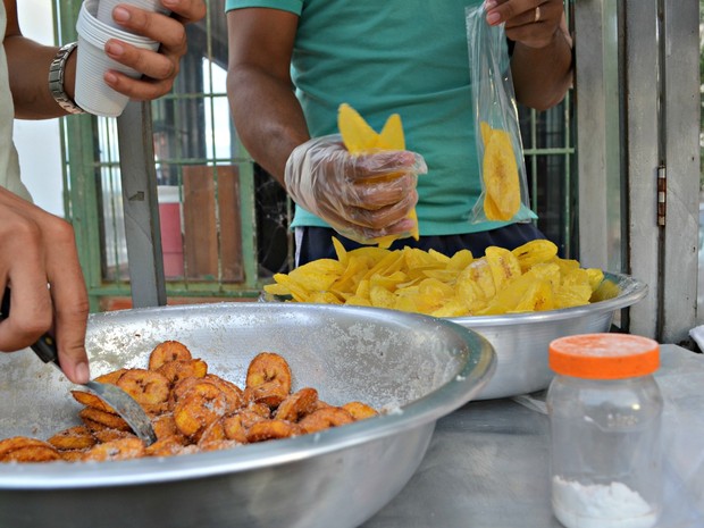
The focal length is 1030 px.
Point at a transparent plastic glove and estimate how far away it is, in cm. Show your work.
Position in the image: (355, 187)
Edges: (286, 167), (415, 204)
Span in pixels = √((415 − 286)² + (204 − 167)²) = 134 px
True span ≈ 14.2 cm
Distance = focal length × true span ÷ span in pixels = 1030 × 14.2 ÷ 134 = 109.1 cm
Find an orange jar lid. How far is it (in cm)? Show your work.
Position in the image: (604, 355)
Edges: (549, 355), (659, 355)
Span in pixels = 659 − 549 = 110 px
True span ≈ 8.0 cm
Distance = focal length × true span ÷ span in pixels = 1030 × 8.0 ÷ 110 = 74.9 cm
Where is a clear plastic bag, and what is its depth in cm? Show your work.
Position in the image: (495, 124)
Edges: (482, 6), (506, 219)
Span in pixels = √((506 − 482)² + (219 − 6)²) = 214 px
True span ≈ 26.7 cm
Distance = focal length × true span ÷ span in pixels = 1030 × 26.7 ÷ 214 = 128.5 cm
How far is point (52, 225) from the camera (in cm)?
74.6
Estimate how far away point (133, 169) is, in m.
1.15
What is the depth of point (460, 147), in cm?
139.8
